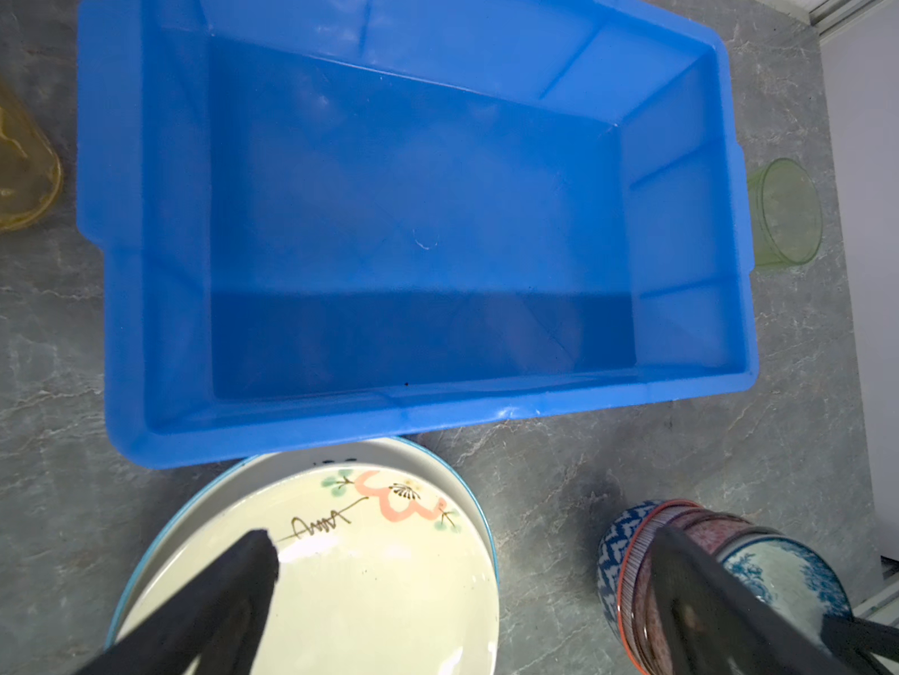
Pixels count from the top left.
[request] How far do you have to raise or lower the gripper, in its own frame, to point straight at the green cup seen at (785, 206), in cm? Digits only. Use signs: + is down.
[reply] -3.5
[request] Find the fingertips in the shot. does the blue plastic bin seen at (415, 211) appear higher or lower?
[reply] higher
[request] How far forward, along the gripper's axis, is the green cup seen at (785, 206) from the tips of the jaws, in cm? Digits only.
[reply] 25.5
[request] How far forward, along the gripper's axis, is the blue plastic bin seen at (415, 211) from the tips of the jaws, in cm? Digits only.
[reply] 22.8
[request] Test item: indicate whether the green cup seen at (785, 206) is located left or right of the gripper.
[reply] right
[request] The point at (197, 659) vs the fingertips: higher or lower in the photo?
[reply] lower
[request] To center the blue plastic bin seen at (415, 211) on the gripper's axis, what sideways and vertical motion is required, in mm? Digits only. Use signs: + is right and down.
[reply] (-25, -37)
